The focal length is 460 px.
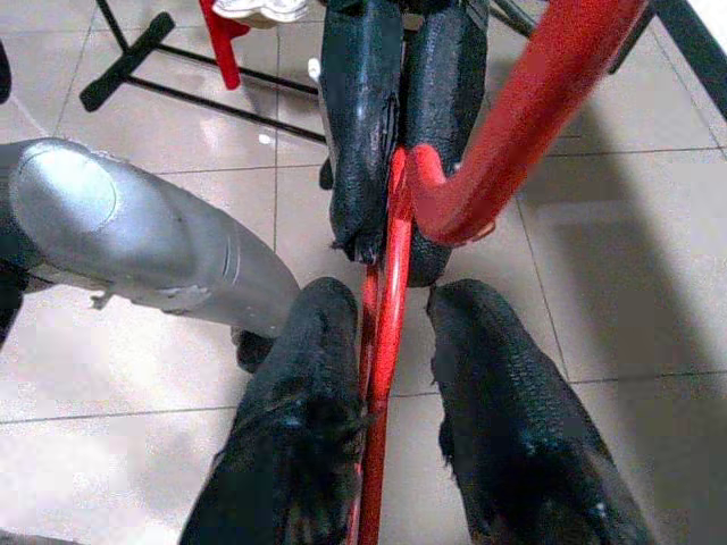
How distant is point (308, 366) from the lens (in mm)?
67

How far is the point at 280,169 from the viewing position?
103.2 cm

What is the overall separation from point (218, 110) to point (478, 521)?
1191 mm

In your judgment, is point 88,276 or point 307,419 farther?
point 88,276

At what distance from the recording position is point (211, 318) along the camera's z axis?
41.5 centimetres

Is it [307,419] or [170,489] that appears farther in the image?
[170,489]

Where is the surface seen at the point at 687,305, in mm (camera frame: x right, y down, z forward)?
(639, 77, 908)

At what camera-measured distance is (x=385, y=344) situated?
0.281 ft

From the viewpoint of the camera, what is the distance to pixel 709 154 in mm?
1080

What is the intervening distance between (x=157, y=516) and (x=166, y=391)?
18.8 centimetres

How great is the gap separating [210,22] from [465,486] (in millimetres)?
900

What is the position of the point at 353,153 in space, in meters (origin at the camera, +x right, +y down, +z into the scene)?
(-0.002, -0.022, 0.089)

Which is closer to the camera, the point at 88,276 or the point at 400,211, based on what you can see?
the point at 400,211

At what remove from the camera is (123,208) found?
294mm

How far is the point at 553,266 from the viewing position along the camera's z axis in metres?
0.959

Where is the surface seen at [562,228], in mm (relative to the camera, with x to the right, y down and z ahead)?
(433, -82, 1001)

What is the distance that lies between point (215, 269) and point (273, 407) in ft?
1.039

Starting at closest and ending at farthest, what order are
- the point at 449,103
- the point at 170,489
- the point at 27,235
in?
the point at 449,103 → the point at 27,235 → the point at 170,489

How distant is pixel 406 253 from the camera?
0.085 meters

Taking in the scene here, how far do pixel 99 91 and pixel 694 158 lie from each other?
143.1 centimetres

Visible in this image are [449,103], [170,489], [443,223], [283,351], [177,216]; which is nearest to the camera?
[443,223]

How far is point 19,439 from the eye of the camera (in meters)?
0.762

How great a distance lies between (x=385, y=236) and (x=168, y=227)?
0.267 metres
